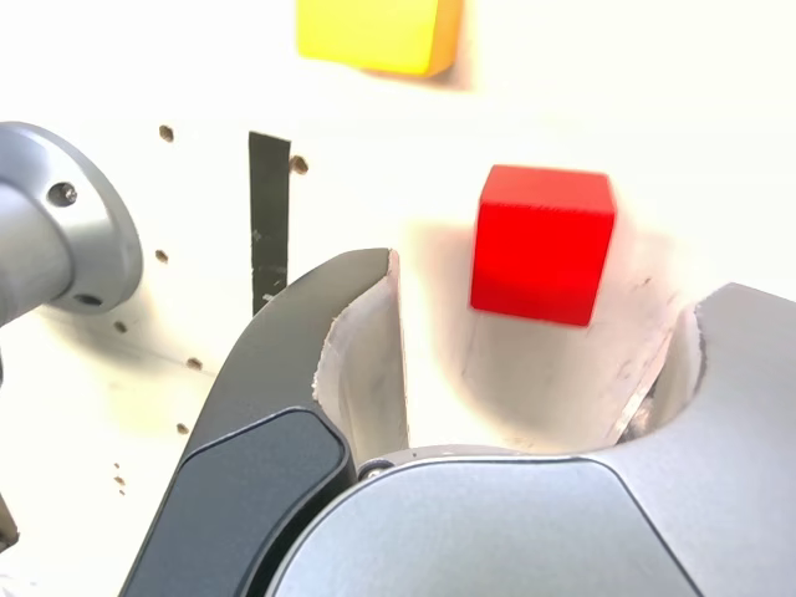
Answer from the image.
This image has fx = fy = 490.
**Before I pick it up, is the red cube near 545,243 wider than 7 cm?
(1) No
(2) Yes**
1

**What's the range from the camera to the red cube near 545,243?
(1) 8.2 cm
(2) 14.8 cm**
2

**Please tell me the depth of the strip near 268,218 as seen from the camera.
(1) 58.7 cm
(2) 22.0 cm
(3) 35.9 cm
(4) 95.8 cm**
2

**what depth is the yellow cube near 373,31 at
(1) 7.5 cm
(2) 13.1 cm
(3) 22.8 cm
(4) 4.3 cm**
2

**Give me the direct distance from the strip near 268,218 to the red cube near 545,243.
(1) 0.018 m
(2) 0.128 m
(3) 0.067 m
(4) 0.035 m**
2

